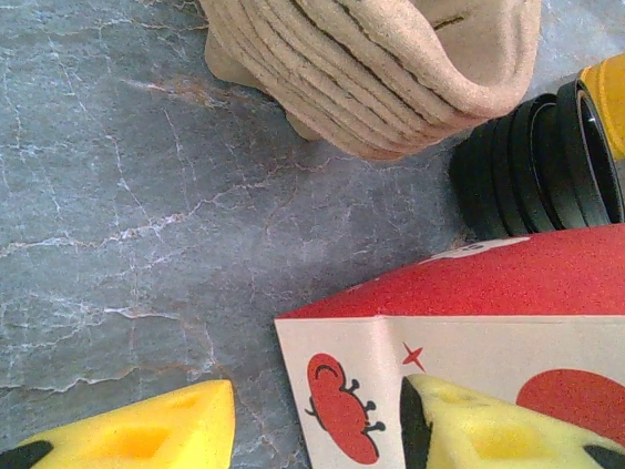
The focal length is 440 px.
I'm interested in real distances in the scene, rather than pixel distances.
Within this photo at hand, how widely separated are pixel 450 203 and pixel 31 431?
219mm

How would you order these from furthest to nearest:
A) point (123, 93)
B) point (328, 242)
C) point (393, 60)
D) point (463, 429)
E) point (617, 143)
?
point (617, 143) → point (328, 242) → point (123, 93) → point (393, 60) → point (463, 429)

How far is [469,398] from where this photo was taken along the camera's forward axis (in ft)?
0.26

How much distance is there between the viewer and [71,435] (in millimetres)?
67

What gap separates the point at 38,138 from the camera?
0.435 feet

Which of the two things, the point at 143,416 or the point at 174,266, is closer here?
the point at 143,416

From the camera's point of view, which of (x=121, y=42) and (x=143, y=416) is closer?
(x=143, y=416)

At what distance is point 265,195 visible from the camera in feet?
0.59

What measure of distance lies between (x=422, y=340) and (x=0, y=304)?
11.9 centimetres

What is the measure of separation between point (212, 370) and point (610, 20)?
551mm

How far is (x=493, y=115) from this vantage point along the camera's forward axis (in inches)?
5.09

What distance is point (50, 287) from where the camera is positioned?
129mm

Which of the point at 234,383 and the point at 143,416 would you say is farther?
the point at 234,383

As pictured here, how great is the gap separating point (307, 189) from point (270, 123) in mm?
32

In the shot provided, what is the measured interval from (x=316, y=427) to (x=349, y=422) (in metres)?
0.02

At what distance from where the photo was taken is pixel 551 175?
203 mm

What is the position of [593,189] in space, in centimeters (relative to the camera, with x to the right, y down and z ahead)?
(12.2, -2.0, 18.8)

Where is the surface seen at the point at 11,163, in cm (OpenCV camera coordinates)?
(-8.9, -2.1, 12.8)

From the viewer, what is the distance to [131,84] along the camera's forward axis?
0.15 meters

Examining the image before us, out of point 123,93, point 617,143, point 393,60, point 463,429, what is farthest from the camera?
point 617,143

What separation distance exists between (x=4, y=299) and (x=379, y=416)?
115mm

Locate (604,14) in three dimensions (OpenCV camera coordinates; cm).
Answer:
(30.8, -23.1, 45.9)

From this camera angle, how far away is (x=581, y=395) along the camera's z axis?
3.65 inches
